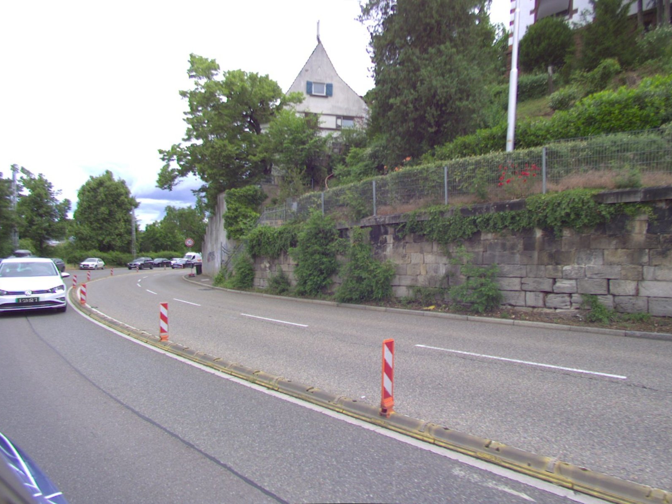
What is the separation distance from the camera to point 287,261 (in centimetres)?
1650

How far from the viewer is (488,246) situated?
10067 millimetres

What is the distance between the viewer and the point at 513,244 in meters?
9.63

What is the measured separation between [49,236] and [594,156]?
186 feet

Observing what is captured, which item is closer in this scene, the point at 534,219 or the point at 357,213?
the point at 534,219

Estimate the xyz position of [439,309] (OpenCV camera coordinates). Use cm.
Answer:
(271, 146, 1083)

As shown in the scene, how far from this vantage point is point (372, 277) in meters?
12.3

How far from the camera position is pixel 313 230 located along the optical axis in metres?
14.4

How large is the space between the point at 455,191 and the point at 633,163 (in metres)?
4.07

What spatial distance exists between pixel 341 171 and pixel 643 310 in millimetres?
18099

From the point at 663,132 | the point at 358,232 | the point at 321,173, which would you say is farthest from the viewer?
the point at 321,173

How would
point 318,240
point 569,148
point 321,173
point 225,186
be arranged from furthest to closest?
point 225,186
point 321,173
point 318,240
point 569,148

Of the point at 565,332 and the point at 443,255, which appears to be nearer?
the point at 565,332

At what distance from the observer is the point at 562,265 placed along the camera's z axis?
882 centimetres

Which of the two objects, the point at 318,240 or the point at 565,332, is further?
the point at 318,240

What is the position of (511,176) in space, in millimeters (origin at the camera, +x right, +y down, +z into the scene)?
(4229, -1771, 9942)

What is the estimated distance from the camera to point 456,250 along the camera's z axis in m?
10.1

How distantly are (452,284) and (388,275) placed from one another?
1973 mm

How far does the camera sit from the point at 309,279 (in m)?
14.6

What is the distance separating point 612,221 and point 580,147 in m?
1.97

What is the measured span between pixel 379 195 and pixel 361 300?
323cm

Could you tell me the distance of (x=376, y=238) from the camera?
41.7 ft

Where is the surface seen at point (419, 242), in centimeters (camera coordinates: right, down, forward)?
(234, -25, 1157)
